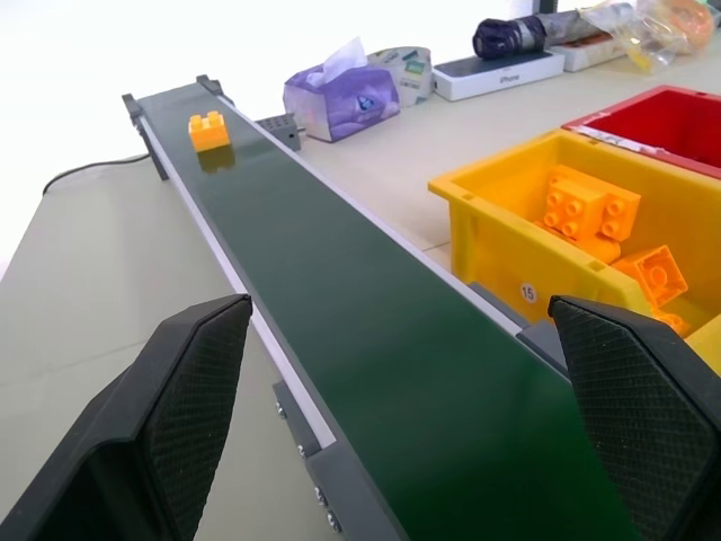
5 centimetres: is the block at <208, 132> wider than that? Nope.
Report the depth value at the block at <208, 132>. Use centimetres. 38.6
